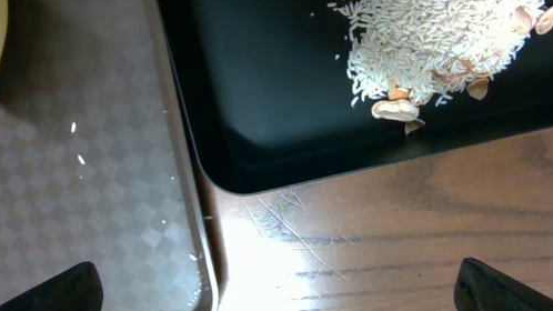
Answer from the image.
Prompt: Please report the distance between the lens and point (546, 277). Use centimeters.
Response: 23.8

Prompt: Given 11 centimetres, is point (313, 83) nearer the camera than that?
Response: No

Prompt: How far is point (393, 267) from me, looking through this camera in centimeters?
Response: 24.4

Prompt: How far is point (461, 194) from me, looking through this camera in centimeters?
Response: 23.6

Prompt: Estimate depth: point (49, 41). Use centimeters.
Response: 23.7

